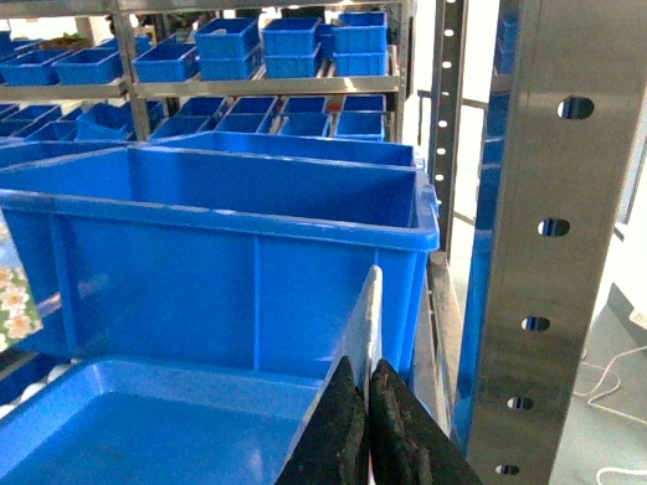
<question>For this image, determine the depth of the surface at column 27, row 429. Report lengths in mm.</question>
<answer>393 millimetres.</answer>
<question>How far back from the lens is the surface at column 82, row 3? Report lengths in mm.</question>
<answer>925 millimetres.</answer>
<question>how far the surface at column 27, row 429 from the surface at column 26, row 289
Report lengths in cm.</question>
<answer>11.6 centimetres.</answer>
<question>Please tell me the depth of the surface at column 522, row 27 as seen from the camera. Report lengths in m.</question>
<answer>0.189 metres.</answer>
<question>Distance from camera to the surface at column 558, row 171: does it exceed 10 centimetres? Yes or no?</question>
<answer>Yes.</answer>
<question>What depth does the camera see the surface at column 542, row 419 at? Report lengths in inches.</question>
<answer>10.1 inches.</answer>
